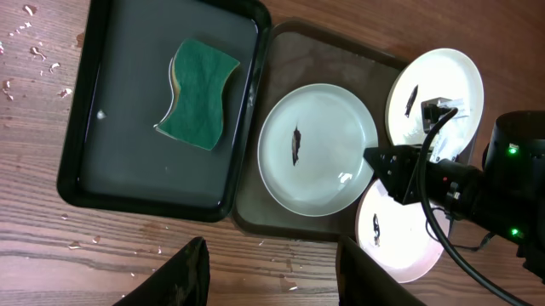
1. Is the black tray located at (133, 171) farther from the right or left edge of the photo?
right
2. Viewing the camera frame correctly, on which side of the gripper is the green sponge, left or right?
left
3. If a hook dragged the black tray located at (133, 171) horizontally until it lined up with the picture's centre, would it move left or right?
right
